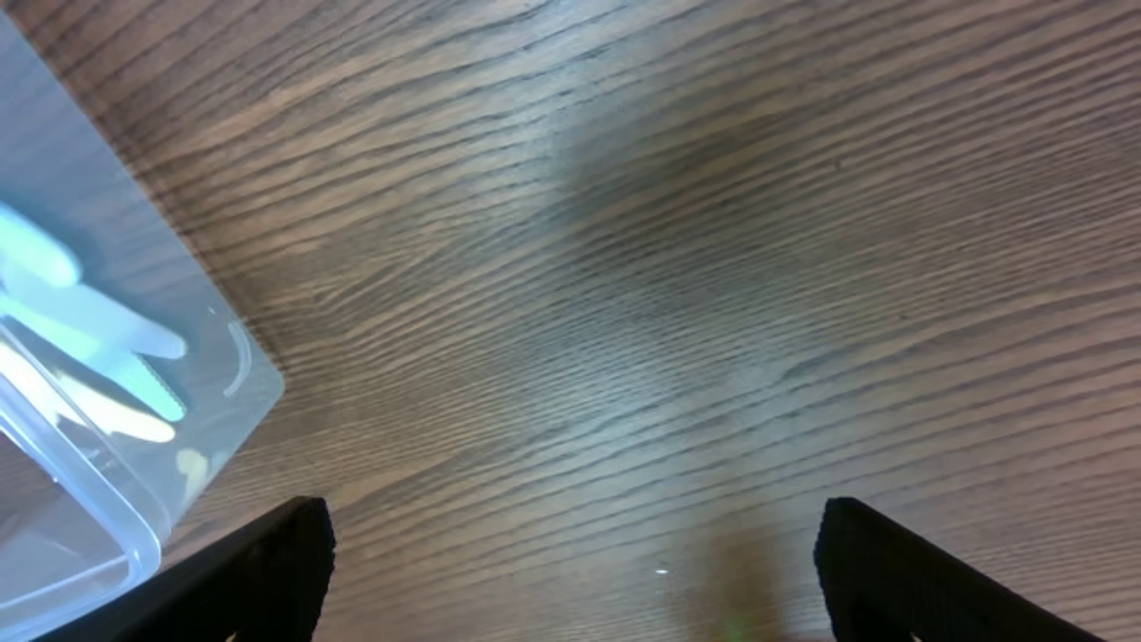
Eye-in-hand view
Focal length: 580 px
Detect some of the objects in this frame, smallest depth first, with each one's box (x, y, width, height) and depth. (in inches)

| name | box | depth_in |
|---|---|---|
| clear plastic container | [0, 14, 283, 626] | 6.2 |
| white plastic utensil | [0, 341, 176, 103] | 10.5 |

